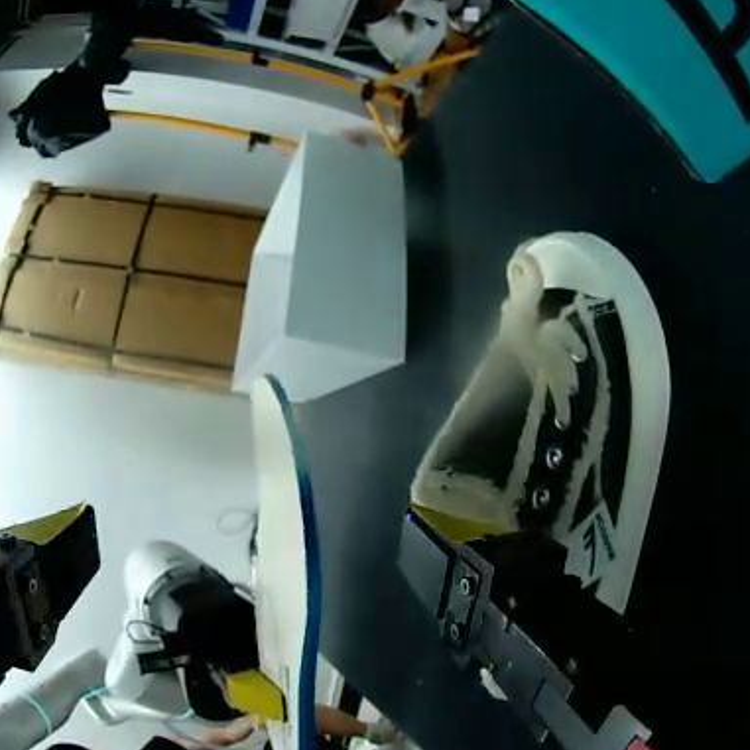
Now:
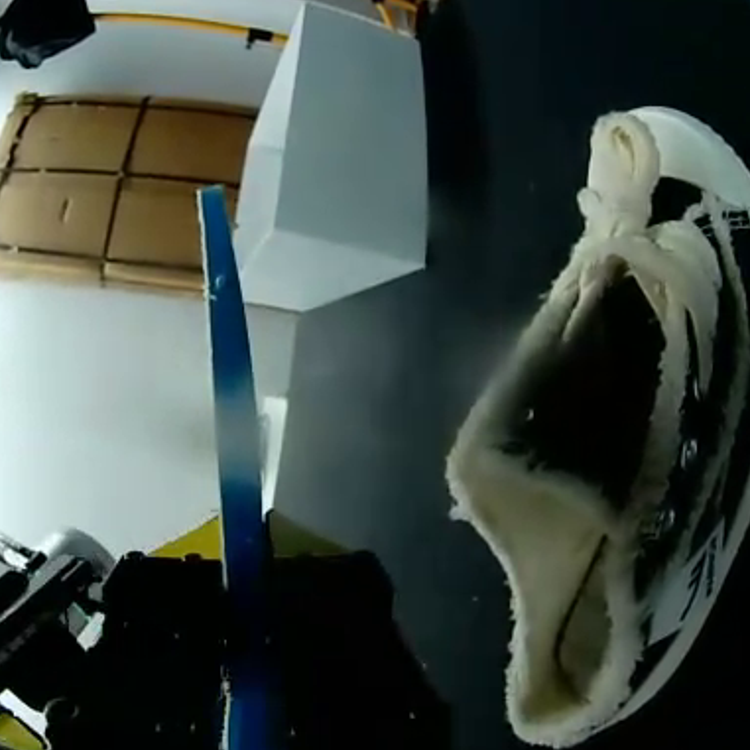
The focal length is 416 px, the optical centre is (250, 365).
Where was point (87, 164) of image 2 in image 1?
[98, 257]
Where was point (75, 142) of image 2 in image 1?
[87, 235]
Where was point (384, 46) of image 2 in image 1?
[373, 170]
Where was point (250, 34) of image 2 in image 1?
[252, 137]
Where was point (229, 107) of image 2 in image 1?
[231, 207]
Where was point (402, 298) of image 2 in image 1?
[387, 387]
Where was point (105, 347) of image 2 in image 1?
[111, 434]
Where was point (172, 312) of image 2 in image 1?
[176, 402]
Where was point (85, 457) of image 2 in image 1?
hidden
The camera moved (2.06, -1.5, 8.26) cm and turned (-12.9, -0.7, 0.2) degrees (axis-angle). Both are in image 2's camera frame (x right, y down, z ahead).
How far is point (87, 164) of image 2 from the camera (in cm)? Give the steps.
Same point in image 1: (98, 257)
Lens distortion: too large to triangulate
Depth by eye ≈ 138.5 cm
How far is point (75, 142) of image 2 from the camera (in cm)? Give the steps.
Same point in image 1: (87, 235)
Lens distortion: too large to triangulate
Depth by eye ≈ 138.1 cm
